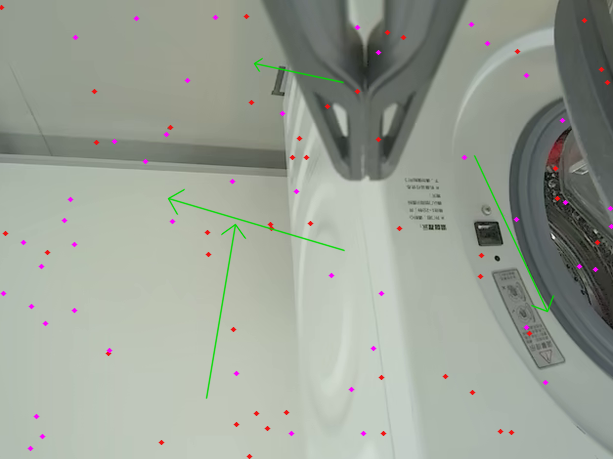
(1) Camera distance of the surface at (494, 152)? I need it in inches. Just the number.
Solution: 16.6
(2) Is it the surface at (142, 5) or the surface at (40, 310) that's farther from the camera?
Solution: surface at (40, 310)
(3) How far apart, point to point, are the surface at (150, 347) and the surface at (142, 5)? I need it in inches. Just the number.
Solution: 21.9
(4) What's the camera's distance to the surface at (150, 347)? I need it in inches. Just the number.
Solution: 35.0
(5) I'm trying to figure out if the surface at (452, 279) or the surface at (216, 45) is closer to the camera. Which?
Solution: surface at (452, 279)
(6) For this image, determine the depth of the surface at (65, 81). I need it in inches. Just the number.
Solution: 35.6
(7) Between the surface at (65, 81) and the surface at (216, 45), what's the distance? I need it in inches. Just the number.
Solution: 11.3
